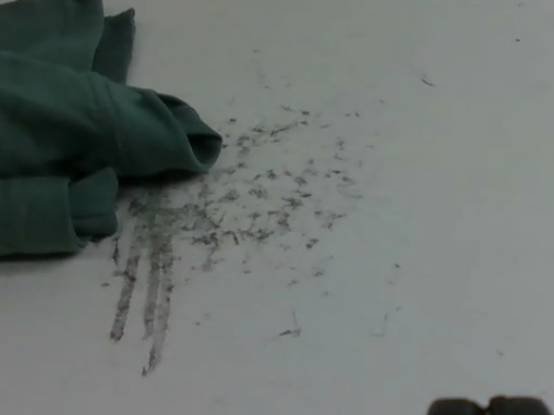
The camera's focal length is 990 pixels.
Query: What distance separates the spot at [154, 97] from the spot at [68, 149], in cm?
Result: 4.1 centimetres
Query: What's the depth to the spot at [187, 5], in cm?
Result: 60.6 centimetres
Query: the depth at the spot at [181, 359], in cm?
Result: 34.9 centimetres
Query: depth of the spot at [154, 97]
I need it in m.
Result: 0.420 metres
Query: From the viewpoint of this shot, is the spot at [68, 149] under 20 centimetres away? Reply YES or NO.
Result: NO
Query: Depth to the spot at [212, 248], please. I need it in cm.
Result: 40.1 centimetres
